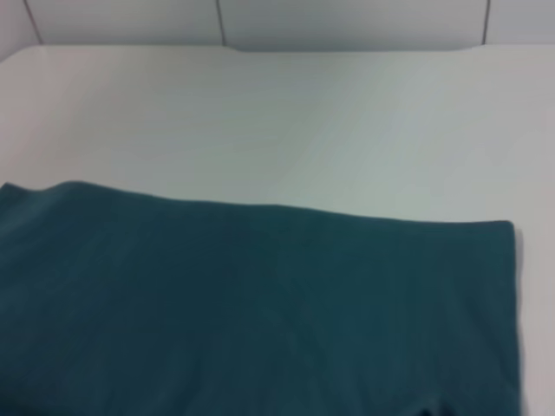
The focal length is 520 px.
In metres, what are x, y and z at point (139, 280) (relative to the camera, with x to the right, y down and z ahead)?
(-0.122, 0.059, 0.445)

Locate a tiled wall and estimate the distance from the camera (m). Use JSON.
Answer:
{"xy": [347, 17], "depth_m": 0.762}

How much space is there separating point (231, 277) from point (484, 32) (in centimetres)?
52.1

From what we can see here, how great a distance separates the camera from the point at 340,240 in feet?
1.495

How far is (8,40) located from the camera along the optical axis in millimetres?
888

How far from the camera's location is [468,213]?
18.34 inches

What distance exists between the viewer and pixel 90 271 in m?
0.461

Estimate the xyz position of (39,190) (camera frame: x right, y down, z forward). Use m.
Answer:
(-0.266, -0.022, 0.579)

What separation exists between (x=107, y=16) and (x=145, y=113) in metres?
0.299

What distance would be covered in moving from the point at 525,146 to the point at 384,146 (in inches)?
5.54

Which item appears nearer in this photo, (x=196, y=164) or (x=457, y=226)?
(x=457, y=226)

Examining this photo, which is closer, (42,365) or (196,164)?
(42,365)

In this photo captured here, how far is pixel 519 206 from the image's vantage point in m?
0.466

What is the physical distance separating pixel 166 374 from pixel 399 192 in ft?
0.882

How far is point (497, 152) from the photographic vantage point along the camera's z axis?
537 mm

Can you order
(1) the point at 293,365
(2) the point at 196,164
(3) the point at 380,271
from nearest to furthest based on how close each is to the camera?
(1) the point at 293,365, (3) the point at 380,271, (2) the point at 196,164

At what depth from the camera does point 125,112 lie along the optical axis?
71.3 centimetres

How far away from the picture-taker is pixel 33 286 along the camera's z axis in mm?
454
